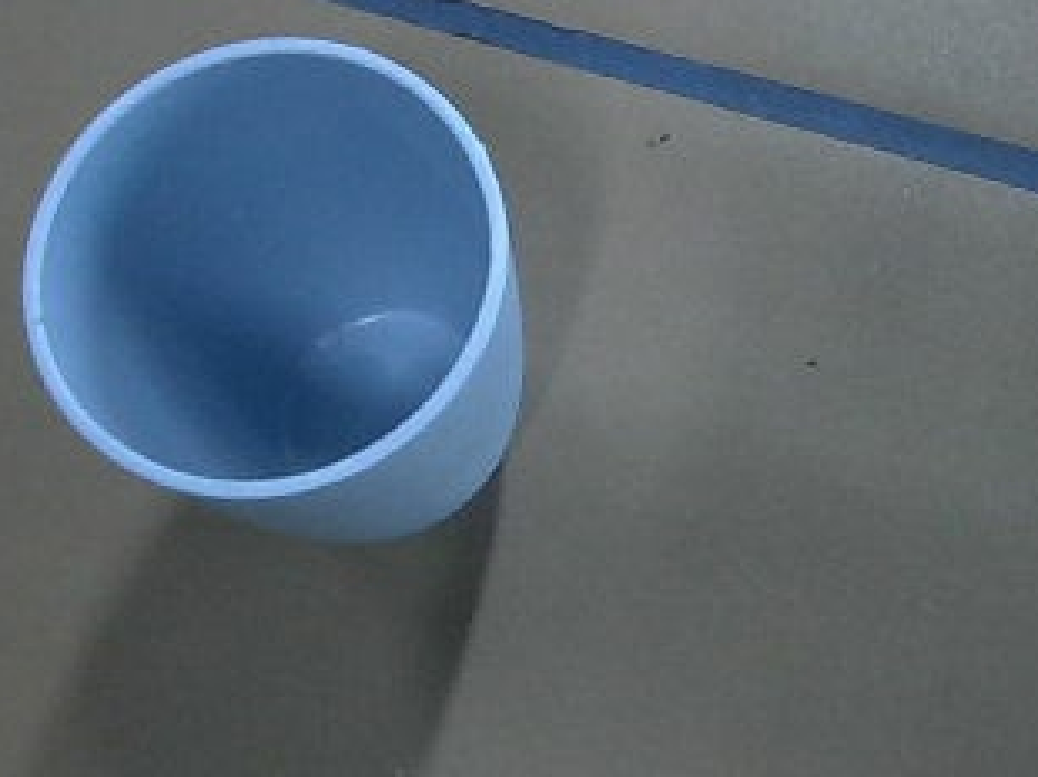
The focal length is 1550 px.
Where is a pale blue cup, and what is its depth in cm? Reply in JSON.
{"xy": [276, 319], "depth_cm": 33.7}
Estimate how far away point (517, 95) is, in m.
0.37
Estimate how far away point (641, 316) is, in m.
0.35
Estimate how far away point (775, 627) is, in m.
0.33
